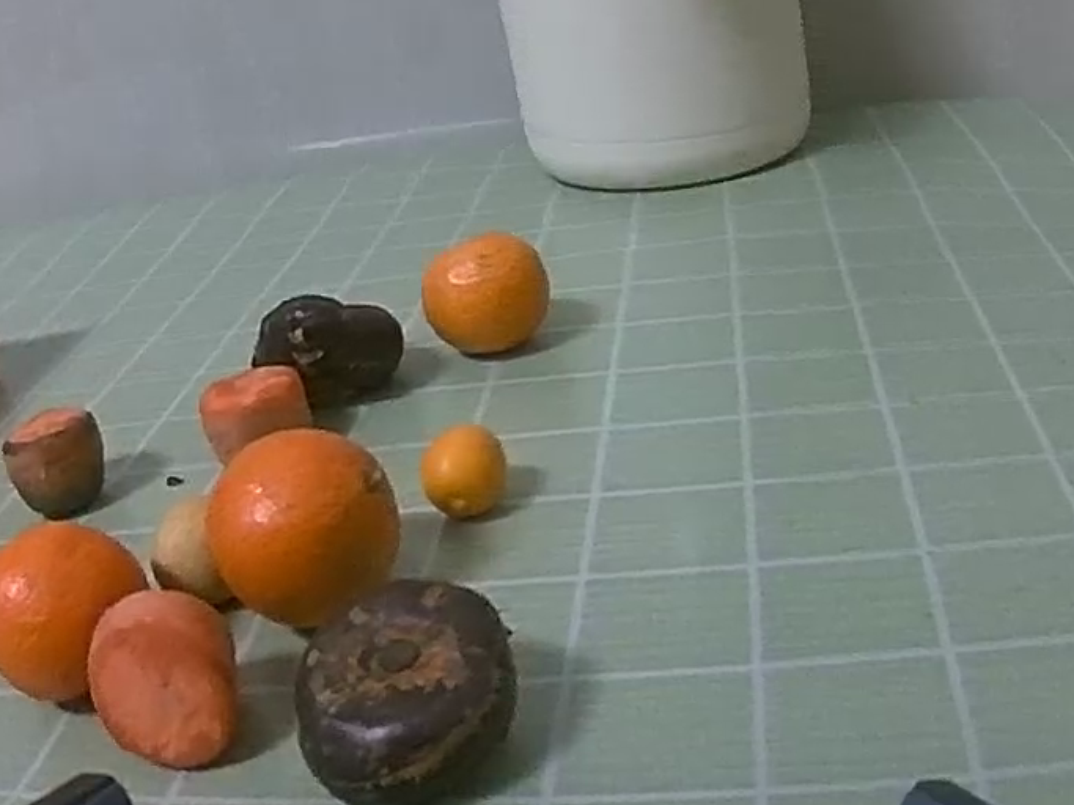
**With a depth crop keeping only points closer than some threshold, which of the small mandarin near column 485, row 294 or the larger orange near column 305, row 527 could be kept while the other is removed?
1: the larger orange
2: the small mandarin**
1

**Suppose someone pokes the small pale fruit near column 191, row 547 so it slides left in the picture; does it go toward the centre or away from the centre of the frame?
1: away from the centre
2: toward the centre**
1

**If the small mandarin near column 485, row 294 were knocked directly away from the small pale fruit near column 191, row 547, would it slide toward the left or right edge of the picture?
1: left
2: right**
2

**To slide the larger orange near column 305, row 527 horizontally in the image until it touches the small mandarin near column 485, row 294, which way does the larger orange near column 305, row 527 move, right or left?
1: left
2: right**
2

